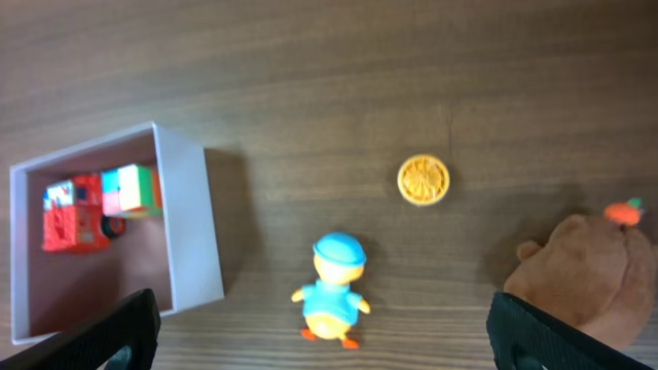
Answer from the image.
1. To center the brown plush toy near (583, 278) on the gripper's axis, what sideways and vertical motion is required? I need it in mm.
right: 199 mm, then down: 101 mm
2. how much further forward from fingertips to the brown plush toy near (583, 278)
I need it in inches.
5.2 in
